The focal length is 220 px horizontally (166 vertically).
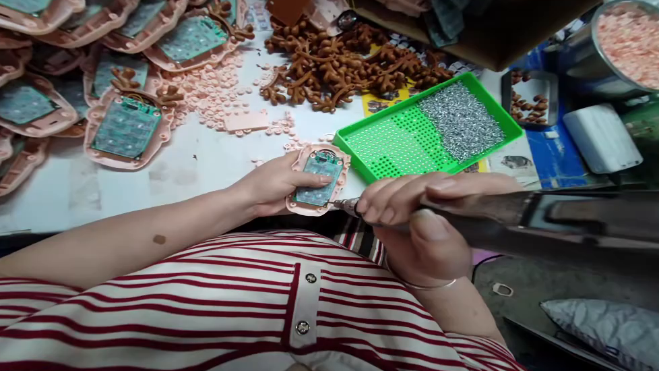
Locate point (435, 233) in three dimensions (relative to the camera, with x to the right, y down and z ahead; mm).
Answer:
(48, 29, 101)

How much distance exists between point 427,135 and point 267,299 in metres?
0.336

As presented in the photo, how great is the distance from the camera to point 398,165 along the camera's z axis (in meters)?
0.315

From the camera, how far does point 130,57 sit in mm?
255

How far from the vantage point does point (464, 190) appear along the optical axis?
0.334ft

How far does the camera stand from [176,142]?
0.275 m

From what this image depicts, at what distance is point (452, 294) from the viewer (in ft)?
0.678

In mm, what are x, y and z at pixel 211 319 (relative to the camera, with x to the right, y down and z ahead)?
(-80, 121, 136)

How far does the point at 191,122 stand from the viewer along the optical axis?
0.924 ft

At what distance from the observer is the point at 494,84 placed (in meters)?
0.396

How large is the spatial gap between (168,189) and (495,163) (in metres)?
0.480

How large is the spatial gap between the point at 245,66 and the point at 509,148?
44.3cm

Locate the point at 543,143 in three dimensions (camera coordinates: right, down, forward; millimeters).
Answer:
(359, -91, 396)

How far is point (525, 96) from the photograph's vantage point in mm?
401

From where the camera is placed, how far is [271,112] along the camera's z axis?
305 millimetres

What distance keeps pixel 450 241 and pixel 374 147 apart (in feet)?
0.778

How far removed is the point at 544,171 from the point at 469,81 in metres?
0.232

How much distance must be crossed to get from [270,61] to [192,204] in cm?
29.0
